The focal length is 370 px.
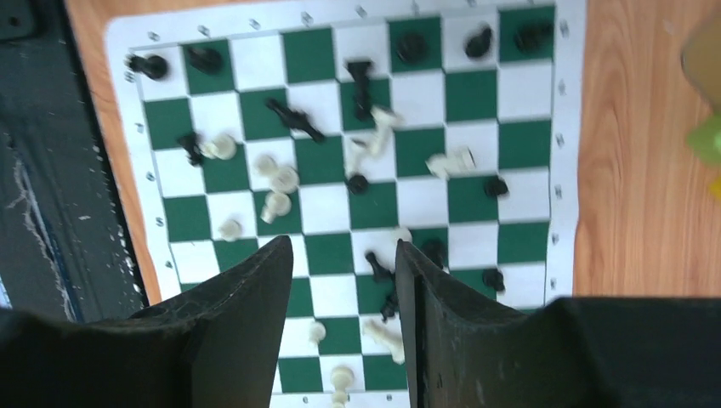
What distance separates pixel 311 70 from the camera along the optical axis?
10.13 inches

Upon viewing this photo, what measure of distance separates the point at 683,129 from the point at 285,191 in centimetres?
28.5

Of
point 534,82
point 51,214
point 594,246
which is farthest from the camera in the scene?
point 51,214

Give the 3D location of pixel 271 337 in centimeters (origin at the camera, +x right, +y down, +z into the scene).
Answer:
(-2.6, 4.1, 10.9)

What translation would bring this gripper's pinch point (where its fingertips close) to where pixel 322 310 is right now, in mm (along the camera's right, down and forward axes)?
(-22, 71, 151)

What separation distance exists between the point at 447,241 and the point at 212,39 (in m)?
0.226

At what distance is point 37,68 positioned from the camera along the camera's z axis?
271 mm

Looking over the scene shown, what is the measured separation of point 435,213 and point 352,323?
0.374 ft

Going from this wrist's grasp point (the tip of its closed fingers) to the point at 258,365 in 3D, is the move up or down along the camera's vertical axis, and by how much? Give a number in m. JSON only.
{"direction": "down", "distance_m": 0.025}

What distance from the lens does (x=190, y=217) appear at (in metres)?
0.288

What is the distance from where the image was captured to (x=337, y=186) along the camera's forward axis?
275 millimetres

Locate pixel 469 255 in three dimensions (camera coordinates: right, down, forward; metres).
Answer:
(0.087, 0.041, 0.281)

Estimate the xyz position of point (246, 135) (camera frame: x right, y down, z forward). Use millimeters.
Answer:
(-82, -49, 271)

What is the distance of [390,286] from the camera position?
0.956 ft

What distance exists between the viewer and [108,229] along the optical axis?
298 millimetres

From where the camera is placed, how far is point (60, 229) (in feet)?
0.987

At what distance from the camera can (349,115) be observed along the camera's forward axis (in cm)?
26.3

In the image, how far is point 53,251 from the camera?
0.994ft

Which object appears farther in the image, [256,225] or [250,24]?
[256,225]

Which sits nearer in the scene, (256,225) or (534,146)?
(534,146)

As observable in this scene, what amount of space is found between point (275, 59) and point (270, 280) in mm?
196

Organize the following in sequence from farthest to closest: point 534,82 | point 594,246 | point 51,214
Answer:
1. point 51,214
2. point 594,246
3. point 534,82

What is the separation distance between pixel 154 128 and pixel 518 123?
268 millimetres

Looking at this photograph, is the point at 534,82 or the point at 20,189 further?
the point at 20,189

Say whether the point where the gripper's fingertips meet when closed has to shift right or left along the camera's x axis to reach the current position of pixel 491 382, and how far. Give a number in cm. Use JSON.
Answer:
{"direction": "right", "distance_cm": 2.5}

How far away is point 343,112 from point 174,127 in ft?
0.419

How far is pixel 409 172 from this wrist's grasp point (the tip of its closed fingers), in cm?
13.4
